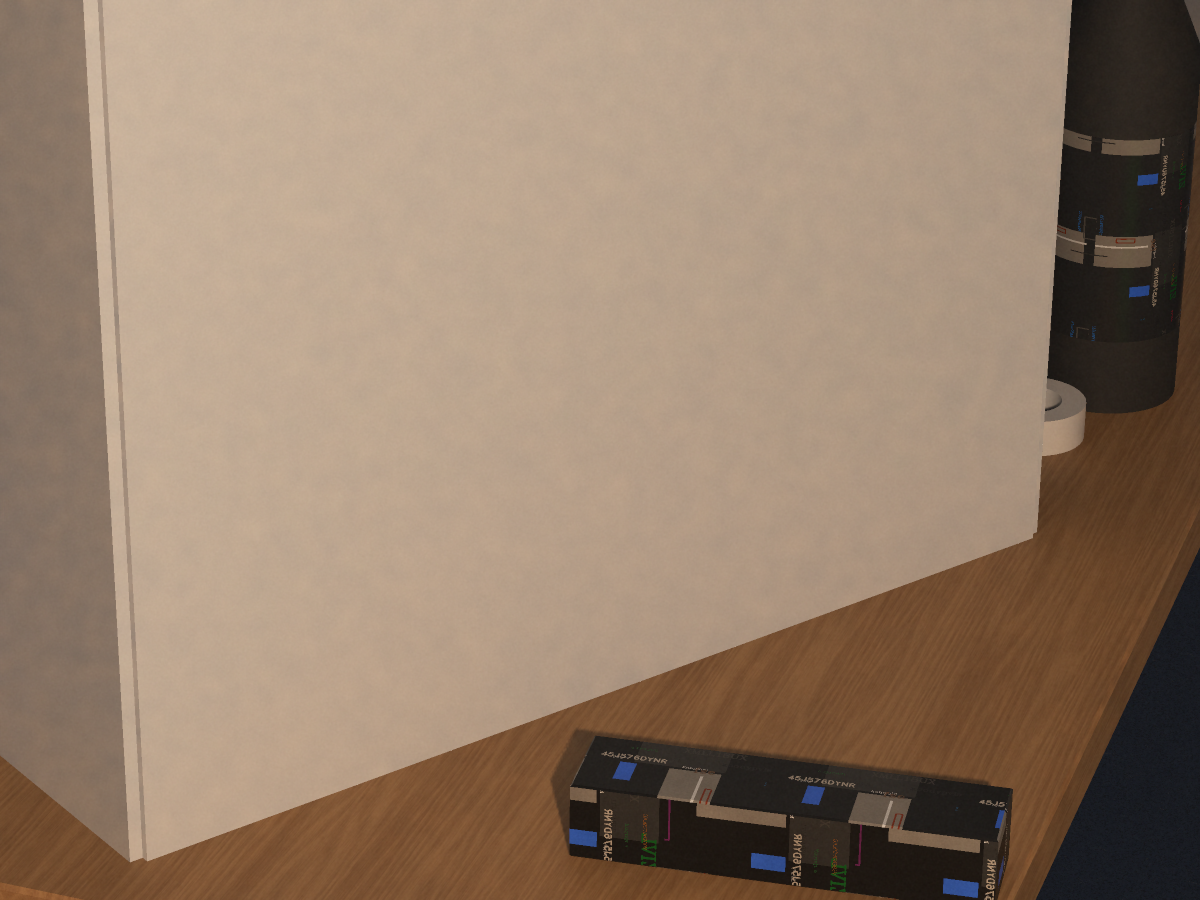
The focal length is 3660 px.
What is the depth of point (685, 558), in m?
1.617
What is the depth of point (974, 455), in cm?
171.2
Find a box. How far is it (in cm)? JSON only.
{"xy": [789, 822], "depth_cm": 146.1}
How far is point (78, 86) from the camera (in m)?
1.349
